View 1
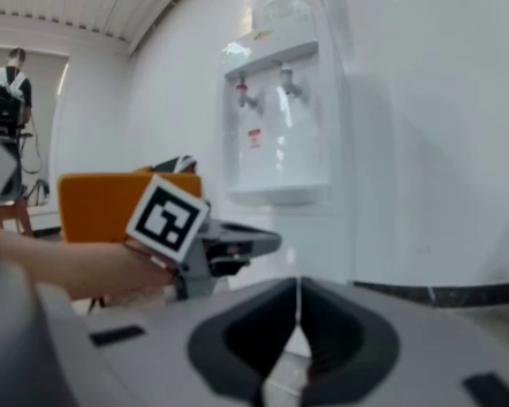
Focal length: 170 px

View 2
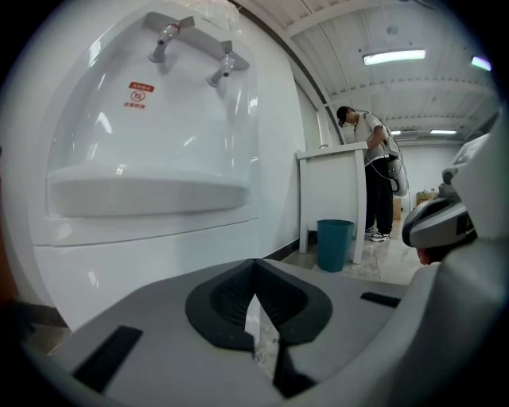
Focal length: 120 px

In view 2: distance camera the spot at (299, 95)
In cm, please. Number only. 156.4
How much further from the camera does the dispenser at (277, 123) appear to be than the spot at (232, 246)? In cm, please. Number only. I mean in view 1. 13.2
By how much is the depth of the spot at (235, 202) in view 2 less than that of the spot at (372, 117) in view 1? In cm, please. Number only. 25.5
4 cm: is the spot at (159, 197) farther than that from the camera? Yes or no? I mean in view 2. Yes
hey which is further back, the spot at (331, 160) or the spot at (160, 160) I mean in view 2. spot at (331, 160)
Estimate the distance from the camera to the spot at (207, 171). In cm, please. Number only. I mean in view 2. 16.4
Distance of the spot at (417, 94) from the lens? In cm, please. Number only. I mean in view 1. 30.9
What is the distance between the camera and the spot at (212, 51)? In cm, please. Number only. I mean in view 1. 88.4
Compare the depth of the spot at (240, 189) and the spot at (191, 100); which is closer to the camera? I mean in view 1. spot at (240, 189)
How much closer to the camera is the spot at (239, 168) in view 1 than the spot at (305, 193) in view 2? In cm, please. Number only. 47.0
